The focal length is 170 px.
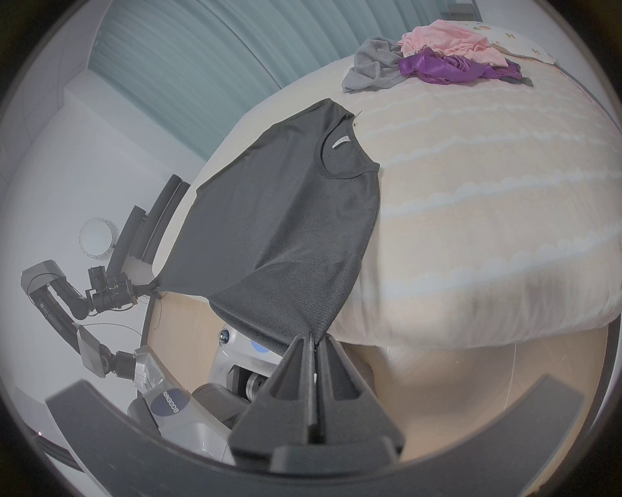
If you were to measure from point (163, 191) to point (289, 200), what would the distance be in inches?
97.70

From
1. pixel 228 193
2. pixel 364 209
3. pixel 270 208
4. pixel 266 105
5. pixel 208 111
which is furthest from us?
pixel 208 111

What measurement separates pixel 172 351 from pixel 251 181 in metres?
1.71

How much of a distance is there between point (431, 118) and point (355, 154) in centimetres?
13.5

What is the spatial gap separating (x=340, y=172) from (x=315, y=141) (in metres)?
0.11

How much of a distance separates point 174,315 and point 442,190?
6.459 feet

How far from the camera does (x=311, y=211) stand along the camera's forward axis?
0.20 meters

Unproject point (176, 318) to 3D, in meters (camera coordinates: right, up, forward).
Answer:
(-1.261, -0.653, 1.234)

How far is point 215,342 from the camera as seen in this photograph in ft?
2.74

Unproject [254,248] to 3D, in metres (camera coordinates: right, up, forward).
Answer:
(-0.080, -0.001, 0.228)

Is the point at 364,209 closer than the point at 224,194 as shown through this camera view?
Yes

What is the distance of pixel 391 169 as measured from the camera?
0.584 ft

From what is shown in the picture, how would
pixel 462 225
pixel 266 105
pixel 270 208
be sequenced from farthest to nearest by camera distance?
1. pixel 266 105
2. pixel 270 208
3. pixel 462 225

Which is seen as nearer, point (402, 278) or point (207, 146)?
point (402, 278)

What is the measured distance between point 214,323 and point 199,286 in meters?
0.85

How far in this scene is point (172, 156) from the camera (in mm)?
1843

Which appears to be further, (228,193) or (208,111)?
(208,111)

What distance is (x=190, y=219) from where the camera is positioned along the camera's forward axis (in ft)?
1.54

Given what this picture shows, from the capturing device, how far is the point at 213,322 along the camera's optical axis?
3.003 ft

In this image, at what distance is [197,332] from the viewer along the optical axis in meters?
0.97

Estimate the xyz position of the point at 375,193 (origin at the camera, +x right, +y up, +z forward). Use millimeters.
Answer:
(69, 59, 168)

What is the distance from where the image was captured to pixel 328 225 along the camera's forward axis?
18.0cm

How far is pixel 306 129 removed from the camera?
1.007ft
